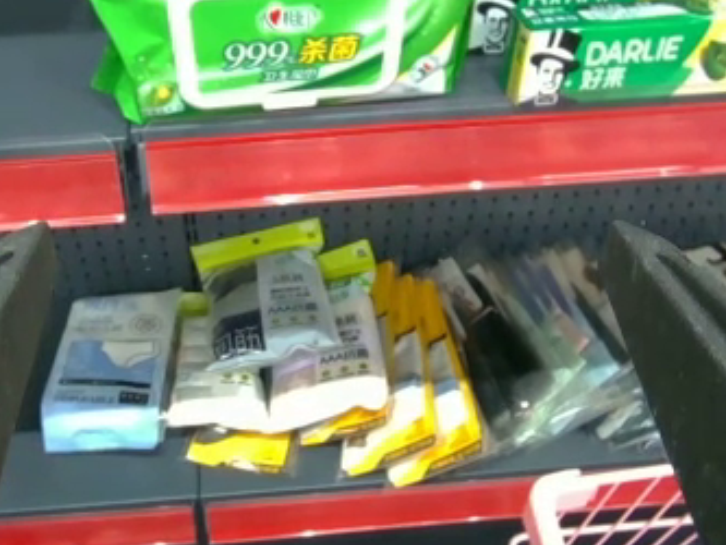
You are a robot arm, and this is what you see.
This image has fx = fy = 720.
Prompt: Tell me the distance from the camera to the spot at 184,343.
Response: ~28.7 inches

Prompt: Who's farther from the camera here, the spot at 203,184 or the spot at 445,515?
Response: The spot at 445,515

Prompt: how far away is the spot at 618,378 from the camera in this shot
Response: ~28.0 inches

